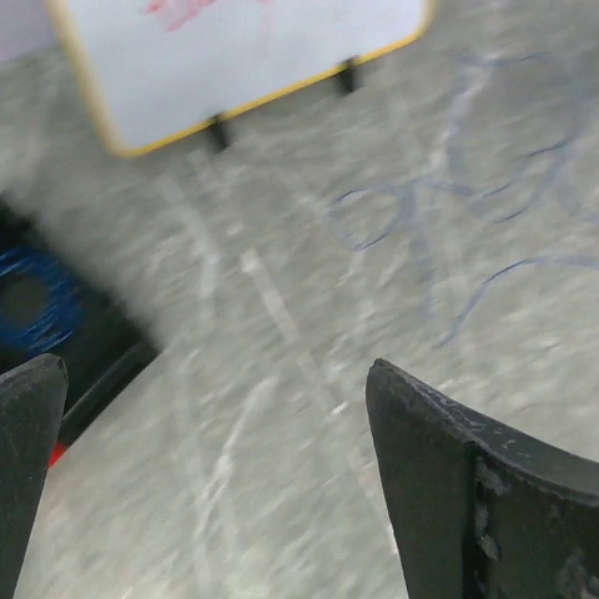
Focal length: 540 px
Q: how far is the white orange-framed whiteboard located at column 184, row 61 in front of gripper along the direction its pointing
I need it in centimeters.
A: 37.4
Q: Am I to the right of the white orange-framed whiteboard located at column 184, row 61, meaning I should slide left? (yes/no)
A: Yes.
